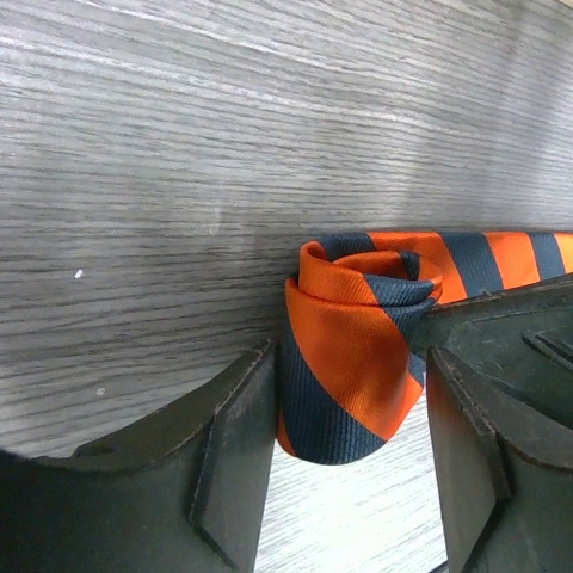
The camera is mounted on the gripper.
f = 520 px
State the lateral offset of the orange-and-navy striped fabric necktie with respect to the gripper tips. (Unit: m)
Right by 0.006 meters.
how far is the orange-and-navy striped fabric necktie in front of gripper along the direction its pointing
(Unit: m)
0.006 meters.
